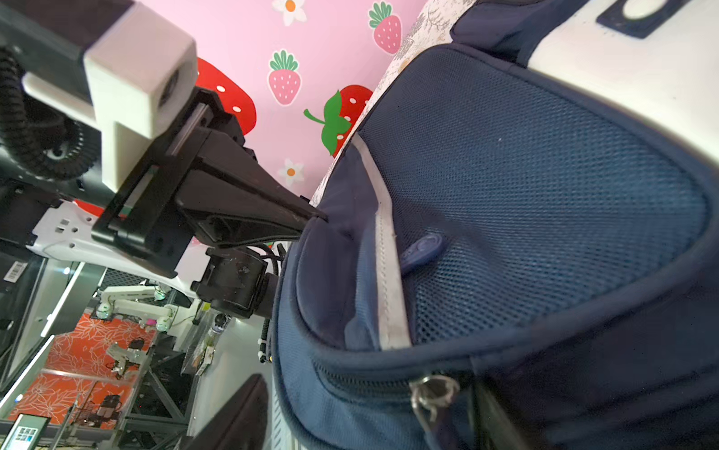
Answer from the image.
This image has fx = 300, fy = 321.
For the surface at [211, 356] and the surface at [489, 317], how much farther from the camera is the first, in metres? Number only.
Answer:
0.774
Which is further off, the surface at [410, 243] or the surface at [51, 253]?
Answer:
surface at [51, 253]
What's the length of the vector from the surface at [714, 236] to the surface at [51, 253], in metres? Number only.
Answer:
0.545
